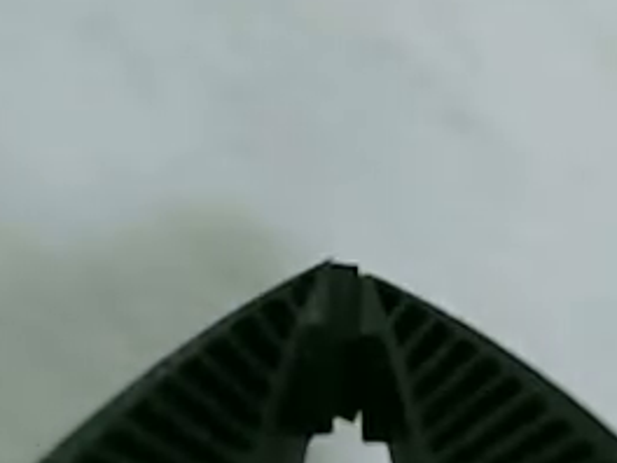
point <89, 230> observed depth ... 14.7 cm.
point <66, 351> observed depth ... 14.6 cm.
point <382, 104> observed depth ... 14.3 cm.
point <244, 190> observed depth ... 14.5 cm.
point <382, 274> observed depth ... 14.2 cm.
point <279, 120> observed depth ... 14.5 cm.
